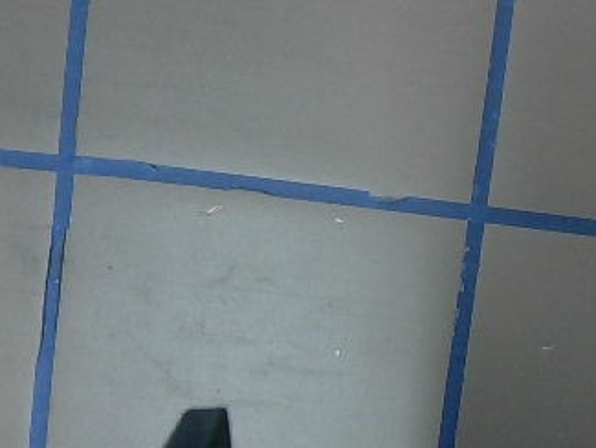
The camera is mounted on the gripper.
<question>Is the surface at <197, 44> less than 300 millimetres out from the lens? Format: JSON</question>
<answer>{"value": false}</answer>
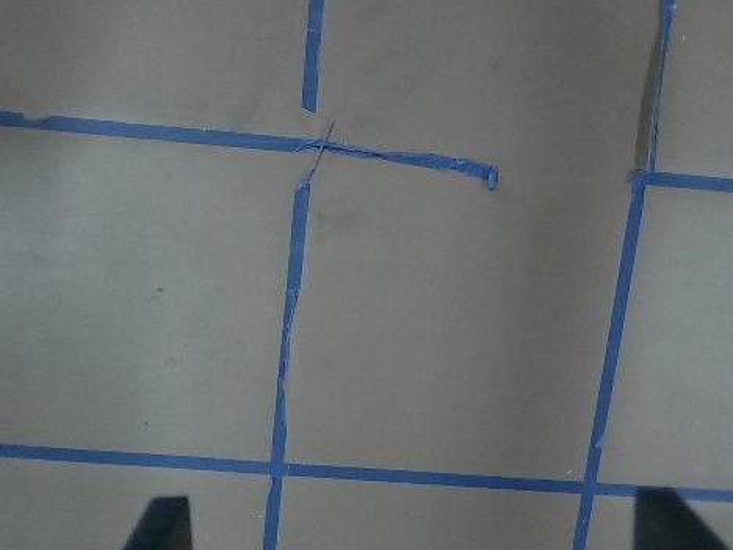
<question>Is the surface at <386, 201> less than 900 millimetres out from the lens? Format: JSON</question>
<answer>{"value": true}</answer>
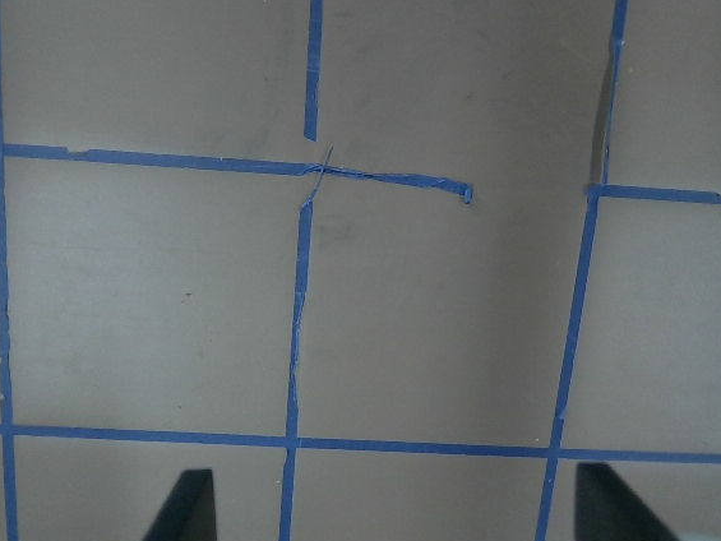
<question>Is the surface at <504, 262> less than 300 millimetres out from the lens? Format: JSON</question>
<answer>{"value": false}</answer>
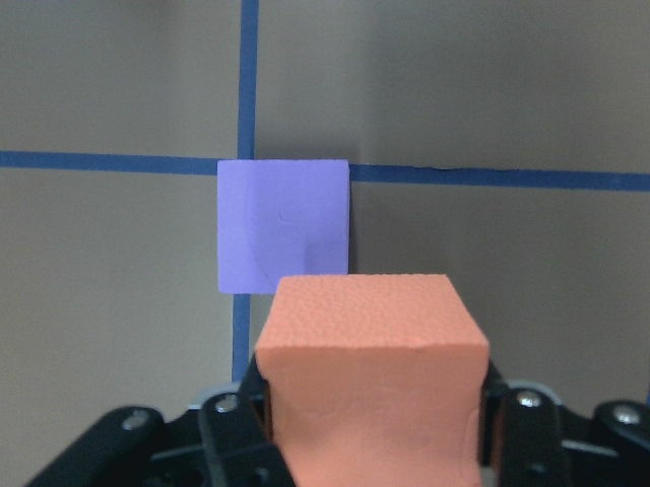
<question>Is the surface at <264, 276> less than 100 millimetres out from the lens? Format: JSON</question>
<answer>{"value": false}</answer>
